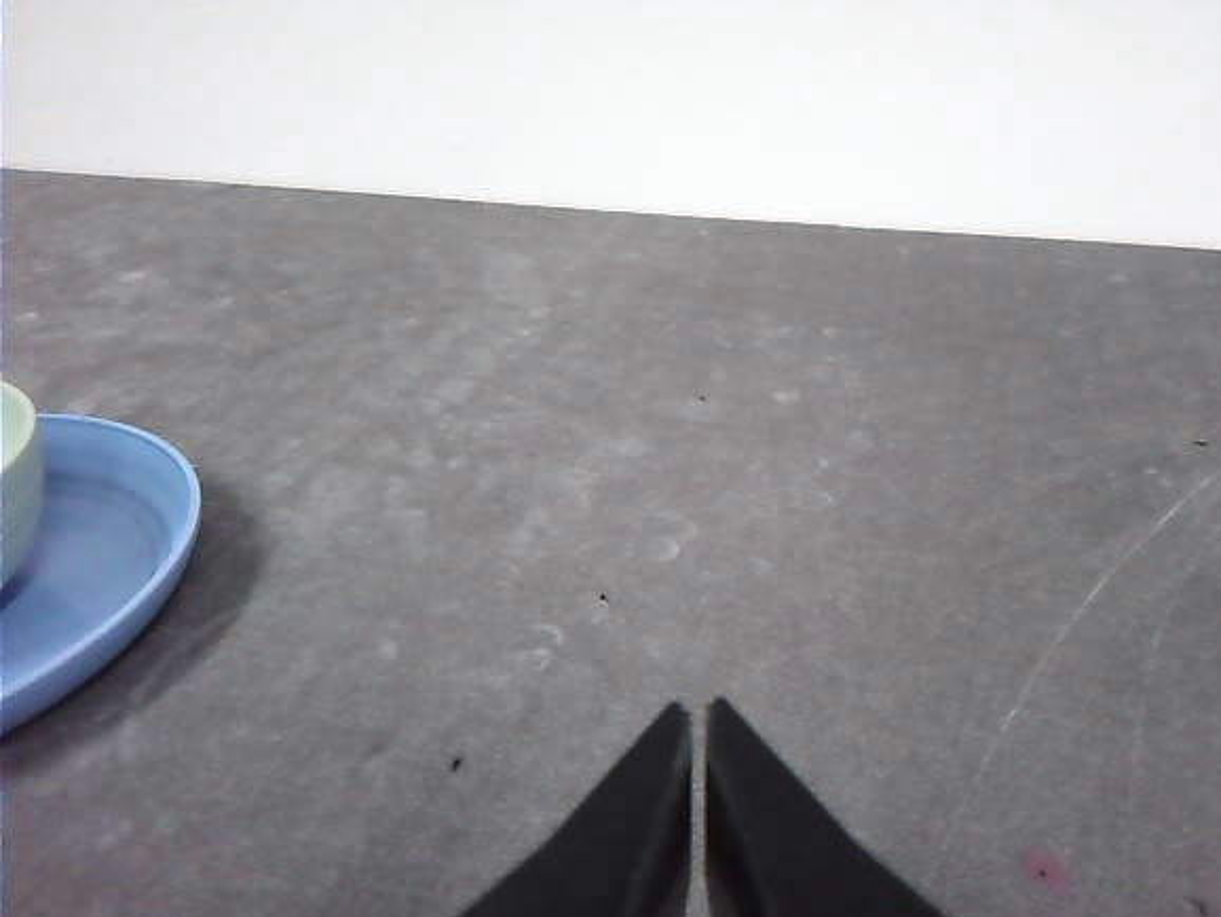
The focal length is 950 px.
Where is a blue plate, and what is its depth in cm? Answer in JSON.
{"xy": [98, 554], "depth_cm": 34.4}
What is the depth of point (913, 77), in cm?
64.0
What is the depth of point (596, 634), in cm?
31.6
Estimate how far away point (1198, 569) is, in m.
0.35
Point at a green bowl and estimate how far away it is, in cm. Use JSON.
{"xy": [15, 478], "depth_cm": 28.7}
